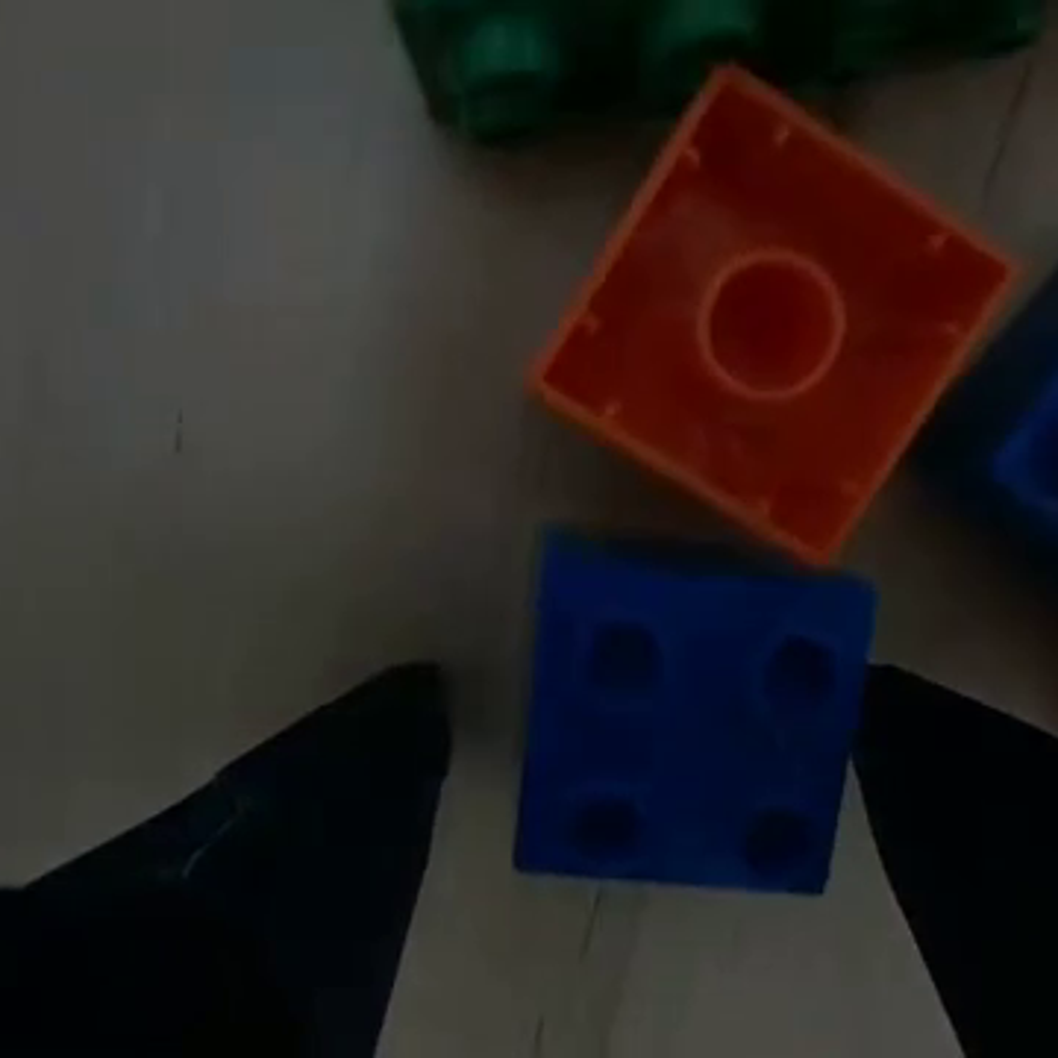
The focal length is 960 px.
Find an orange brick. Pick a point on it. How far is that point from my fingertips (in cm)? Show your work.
Where the fingertips would meet: at (660, 697), depth: about 10.9 cm
Orange brick: at (789, 298), depth: about 8.4 cm
Forward = object depth - fingertip depth = 8.4 - 10.9 = -2.5 cm
Right of the fingertips: about 0.9 cm
Down from the fingertips: about -3.9 cm
Total distance = sqrt(forward^2 + right^2 + down^2) = sqrt((-2.5)^2 + 0.9^2 + (-3.9)^2) = 4.7 cm
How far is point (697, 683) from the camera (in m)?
0.09
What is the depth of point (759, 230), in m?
0.08
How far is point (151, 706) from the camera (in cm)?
10.8
